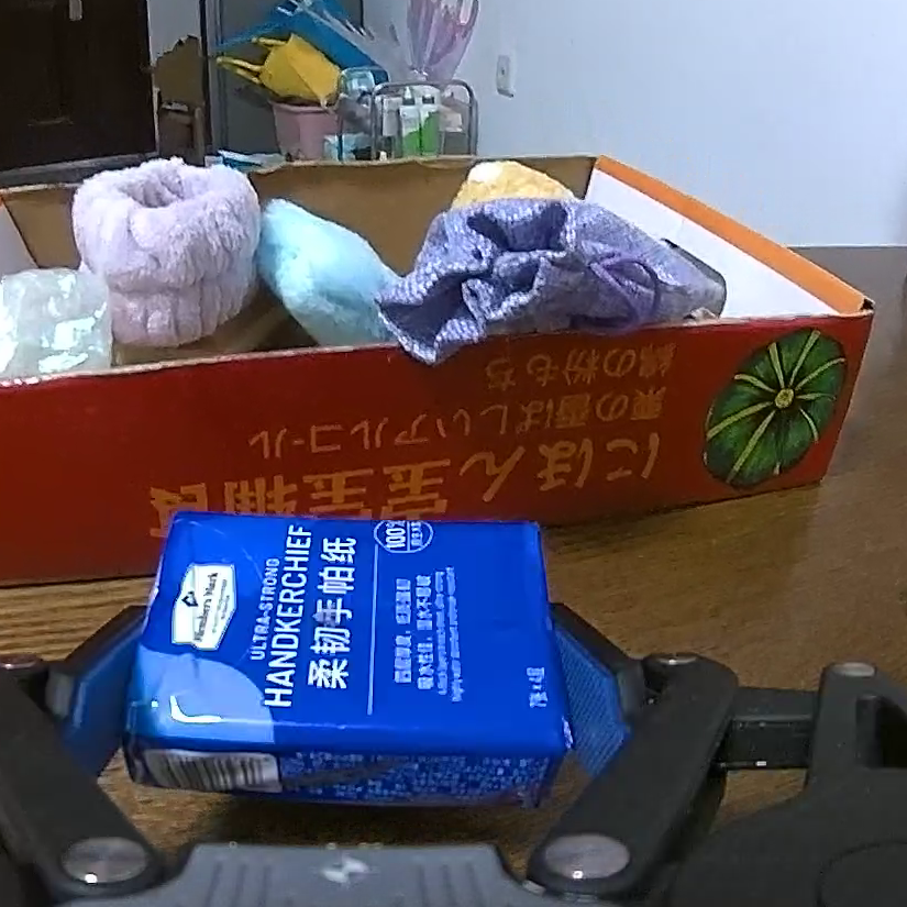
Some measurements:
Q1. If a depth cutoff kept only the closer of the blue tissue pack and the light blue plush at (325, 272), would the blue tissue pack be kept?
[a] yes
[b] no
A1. [a] yes

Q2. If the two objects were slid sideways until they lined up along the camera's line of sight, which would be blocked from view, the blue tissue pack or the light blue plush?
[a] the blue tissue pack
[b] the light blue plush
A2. [b] the light blue plush

